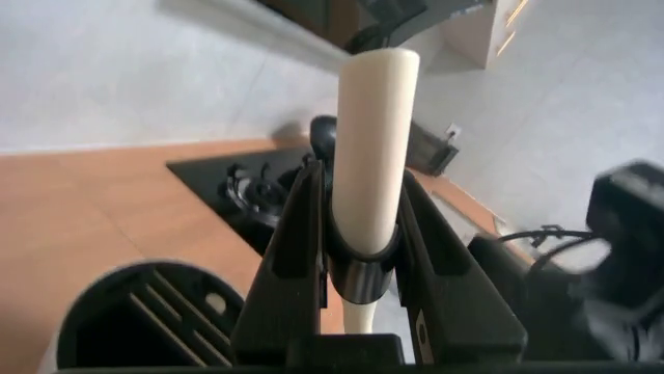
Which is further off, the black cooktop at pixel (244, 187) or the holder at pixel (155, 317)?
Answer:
The black cooktop, by depth.
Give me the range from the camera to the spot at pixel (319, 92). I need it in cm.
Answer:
113.3 centimeters from the camera.
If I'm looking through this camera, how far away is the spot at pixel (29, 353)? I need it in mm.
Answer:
350 millimeters from the camera.
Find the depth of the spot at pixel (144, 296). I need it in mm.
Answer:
Looks like 258 millimeters.
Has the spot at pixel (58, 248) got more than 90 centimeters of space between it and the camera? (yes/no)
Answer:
No
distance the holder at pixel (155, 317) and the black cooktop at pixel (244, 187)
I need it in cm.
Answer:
Somewhere around 48.7 centimeters.
